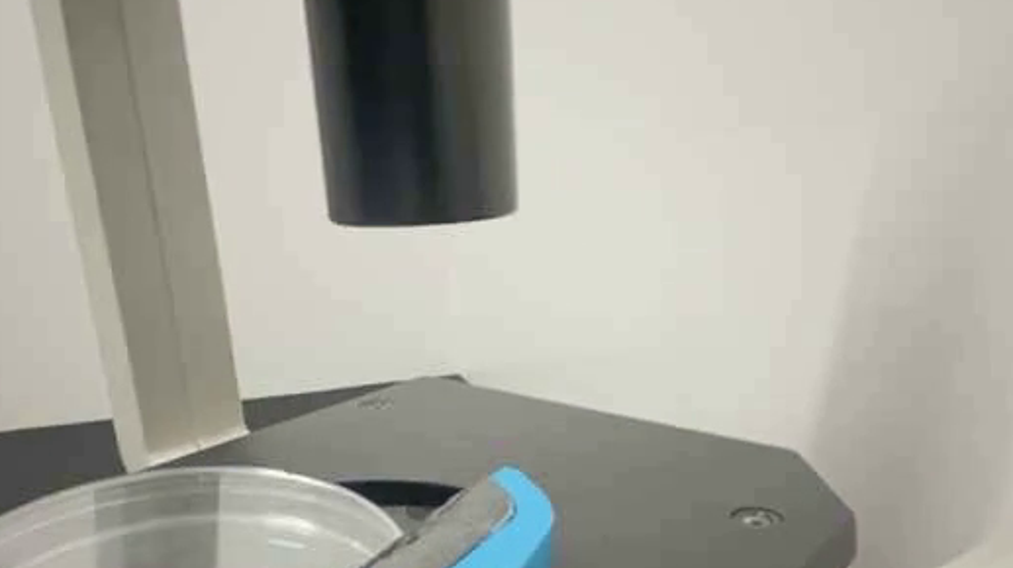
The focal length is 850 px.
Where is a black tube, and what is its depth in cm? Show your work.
Location: (406, 16)
Edge pixels: (317, 84), (511, 76)
Apparent span = sqrt((511 - 317)**2 + (84 - 76)**2) = 194 px
True span ~ 4.6 cm
Distance = focal length * true span / apparent span = 850 * 4.6 / 194 = 20.2 cm
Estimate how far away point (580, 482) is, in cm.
25.6
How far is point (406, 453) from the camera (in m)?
0.300
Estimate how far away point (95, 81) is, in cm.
29.2
